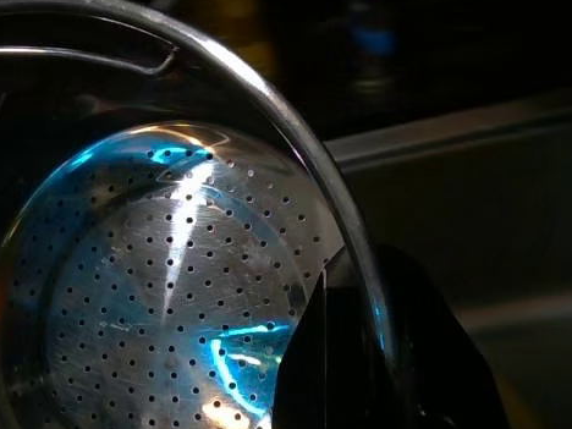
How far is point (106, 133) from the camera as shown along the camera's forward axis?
0.142m

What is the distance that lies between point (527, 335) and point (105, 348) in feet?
1.282

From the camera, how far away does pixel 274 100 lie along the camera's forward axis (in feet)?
0.237

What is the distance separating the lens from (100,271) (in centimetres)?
15.2

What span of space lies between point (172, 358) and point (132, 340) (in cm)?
1.3

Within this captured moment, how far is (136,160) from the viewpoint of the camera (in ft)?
0.472

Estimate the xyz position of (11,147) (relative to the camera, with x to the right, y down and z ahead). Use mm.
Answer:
(-73, -18, 138)

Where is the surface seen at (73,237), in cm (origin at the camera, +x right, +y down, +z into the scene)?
(-6.3, 0.7, 15.3)

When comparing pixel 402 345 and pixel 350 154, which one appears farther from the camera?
pixel 350 154

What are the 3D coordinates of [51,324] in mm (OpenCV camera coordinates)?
(-69, 32, 154)

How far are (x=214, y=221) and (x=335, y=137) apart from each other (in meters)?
0.277

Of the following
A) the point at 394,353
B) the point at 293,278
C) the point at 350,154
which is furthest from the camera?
the point at 350,154

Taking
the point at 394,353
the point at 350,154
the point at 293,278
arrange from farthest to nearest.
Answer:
1. the point at 350,154
2. the point at 293,278
3. the point at 394,353

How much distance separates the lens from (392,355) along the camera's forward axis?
0.069 metres

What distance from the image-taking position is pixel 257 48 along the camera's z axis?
417 mm

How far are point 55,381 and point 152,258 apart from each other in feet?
0.155

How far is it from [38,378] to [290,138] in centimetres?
12.4

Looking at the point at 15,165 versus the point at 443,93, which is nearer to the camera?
the point at 15,165

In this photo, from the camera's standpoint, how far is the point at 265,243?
0.137 metres

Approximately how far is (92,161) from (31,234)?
3.0cm

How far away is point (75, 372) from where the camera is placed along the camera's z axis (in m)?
0.152

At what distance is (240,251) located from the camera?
13.8cm
